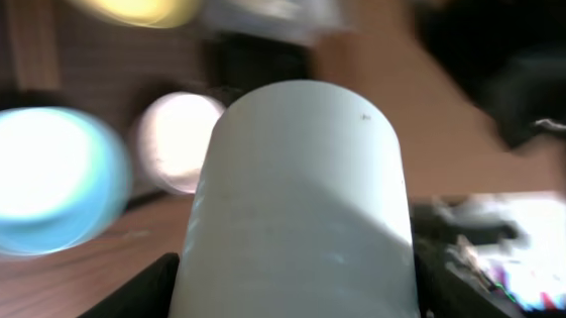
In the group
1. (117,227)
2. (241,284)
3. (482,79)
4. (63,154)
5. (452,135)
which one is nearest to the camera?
(241,284)

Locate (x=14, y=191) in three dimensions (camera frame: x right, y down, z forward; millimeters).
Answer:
(-233, 28, 285)

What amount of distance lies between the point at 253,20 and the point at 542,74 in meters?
0.484

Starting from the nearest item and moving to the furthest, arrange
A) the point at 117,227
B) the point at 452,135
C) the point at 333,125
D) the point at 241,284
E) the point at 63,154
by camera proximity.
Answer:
1. the point at 241,284
2. the point at 333,125
3. the point at 63,154
4. the point at 117,227
5. the point at 452,135

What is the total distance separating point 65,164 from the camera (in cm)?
31.2

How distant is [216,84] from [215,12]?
0.105m

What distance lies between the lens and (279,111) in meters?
0.090

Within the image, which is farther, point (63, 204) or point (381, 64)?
point (381, 64)

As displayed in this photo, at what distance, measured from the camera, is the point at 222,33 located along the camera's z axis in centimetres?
48.9

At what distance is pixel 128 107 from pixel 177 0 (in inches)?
6.33

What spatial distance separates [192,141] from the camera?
0.429 m

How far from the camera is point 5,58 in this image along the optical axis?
0.936 ft

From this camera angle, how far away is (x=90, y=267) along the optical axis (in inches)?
13.19

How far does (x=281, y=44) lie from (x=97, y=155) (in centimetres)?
40.5

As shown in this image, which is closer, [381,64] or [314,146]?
[314,146]

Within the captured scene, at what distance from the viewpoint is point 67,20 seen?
0.325m

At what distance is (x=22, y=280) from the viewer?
0.951 feet

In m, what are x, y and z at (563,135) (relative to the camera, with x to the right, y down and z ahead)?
(0.141, -0.012, 0.160)

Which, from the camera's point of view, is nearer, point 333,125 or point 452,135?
point 333,125

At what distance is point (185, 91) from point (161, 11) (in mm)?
101

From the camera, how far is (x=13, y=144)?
283 millimetres

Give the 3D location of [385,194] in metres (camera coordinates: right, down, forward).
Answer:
(0.026, 0.009, 0.083)

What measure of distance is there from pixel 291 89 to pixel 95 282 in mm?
345
